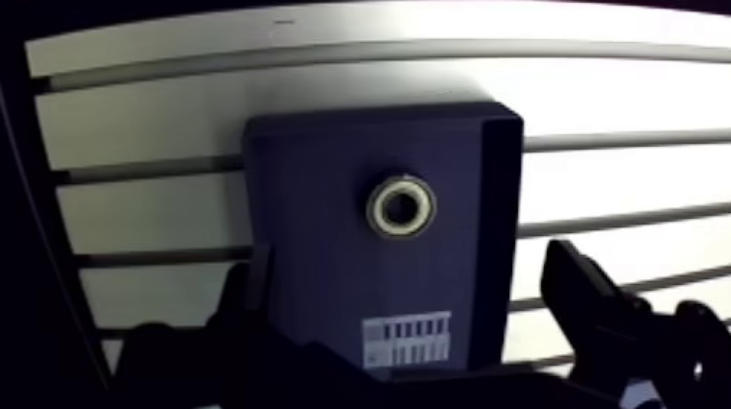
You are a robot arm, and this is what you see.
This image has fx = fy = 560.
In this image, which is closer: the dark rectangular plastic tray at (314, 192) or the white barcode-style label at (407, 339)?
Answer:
dark rectangular plastic tray
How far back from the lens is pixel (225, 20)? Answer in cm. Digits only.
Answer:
23.6
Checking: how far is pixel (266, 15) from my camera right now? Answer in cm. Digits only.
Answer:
23.7
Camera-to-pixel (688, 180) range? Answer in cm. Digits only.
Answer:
29.9
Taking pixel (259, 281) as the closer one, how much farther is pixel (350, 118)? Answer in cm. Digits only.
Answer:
10.6
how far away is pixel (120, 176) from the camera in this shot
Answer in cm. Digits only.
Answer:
26.4
